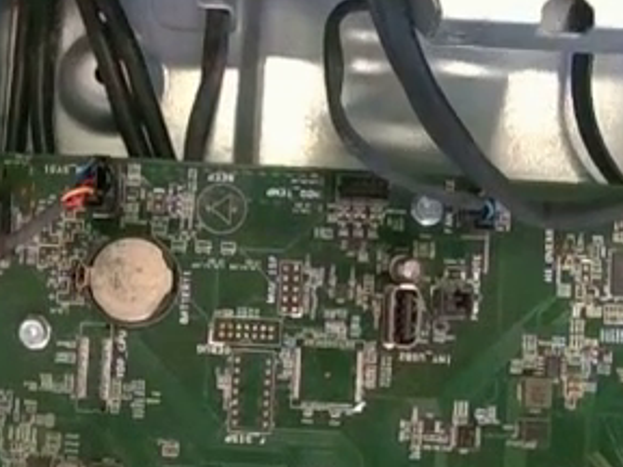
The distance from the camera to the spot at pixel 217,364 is 208 mm.
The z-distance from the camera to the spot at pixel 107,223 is 211 mm.
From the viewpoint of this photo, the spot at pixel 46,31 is 230 mm away.
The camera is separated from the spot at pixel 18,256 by 209 mm.
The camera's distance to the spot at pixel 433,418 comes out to 208 mm.
